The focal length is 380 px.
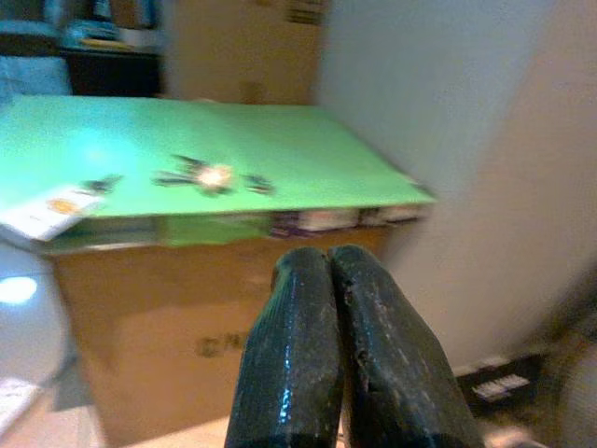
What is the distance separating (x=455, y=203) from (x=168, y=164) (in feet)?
1.363

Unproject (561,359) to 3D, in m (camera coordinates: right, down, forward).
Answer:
(0.533, 0.281, 0.763)

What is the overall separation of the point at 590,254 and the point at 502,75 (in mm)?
533

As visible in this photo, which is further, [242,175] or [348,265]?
[242,175]

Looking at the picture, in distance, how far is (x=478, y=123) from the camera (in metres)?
0.497

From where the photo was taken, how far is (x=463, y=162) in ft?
1.724

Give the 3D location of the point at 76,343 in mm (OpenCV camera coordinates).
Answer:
(-328, 178, 550)

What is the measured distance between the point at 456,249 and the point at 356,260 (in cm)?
54.5

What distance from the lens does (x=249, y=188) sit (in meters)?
0.504

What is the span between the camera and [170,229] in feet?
1.430

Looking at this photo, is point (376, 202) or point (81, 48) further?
point (81, 48)

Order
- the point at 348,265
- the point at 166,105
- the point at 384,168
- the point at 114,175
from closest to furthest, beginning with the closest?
the point at 348,265
the point at 114,175
the point at 384,168
the point at 166,105

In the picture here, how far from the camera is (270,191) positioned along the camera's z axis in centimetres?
50.5

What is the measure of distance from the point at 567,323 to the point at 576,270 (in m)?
0.210

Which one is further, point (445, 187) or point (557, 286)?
point (557, 286)

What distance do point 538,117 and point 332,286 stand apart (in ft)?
1.687

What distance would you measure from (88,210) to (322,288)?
41.2 cm

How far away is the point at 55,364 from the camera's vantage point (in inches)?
33.55

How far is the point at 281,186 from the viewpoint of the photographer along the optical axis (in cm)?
52.2

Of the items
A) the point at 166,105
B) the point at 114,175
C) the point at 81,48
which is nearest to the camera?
the point at 114,175

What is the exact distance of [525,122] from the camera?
469 mm

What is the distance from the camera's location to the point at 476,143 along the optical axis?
0.503 m

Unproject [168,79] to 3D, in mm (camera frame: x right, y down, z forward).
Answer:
(-330, -357, 939)
